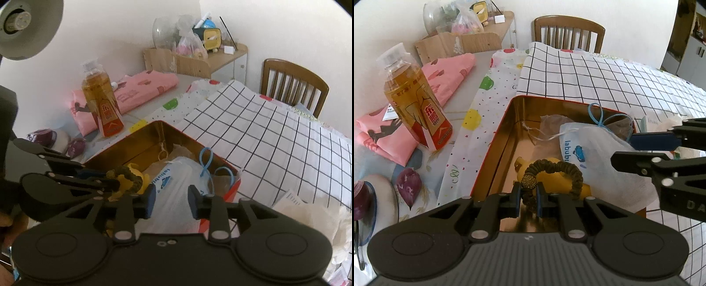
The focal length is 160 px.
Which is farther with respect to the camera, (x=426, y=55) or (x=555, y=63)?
(x=426, y=55)

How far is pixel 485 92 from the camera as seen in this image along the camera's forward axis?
35.1 cm

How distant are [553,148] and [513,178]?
0.243 feet

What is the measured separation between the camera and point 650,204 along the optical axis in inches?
7.56

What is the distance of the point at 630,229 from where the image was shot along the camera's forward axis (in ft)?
0.18

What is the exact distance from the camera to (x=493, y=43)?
1.619 feet

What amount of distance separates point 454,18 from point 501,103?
475 mm

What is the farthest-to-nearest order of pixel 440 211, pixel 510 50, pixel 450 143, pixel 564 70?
pixel 510 50 > pixel 564 70 > pixel 450 143 > pixel 440 211

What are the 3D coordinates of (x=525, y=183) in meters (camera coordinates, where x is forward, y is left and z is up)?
(0.145, 0.003, -0.033)

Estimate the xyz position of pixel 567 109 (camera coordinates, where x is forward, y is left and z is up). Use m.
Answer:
(0.239, -0.059, 0.056)

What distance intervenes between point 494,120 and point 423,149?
0.15 m

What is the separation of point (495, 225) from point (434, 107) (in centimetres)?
22.6

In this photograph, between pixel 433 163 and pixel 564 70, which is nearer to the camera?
pixel 433 163

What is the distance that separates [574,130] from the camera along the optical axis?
0.21 m

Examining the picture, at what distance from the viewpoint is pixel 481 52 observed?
0.49m

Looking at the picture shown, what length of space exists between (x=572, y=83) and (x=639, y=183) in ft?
0.96

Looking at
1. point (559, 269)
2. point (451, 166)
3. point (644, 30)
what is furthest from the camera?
point (644, 30)

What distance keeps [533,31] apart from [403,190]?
118.7 cm

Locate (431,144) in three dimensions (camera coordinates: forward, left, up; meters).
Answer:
(0.244, 0.163, 0.004)

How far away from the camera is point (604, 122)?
229mm

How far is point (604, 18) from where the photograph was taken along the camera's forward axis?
31.58 inches

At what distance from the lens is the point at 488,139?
275 mm
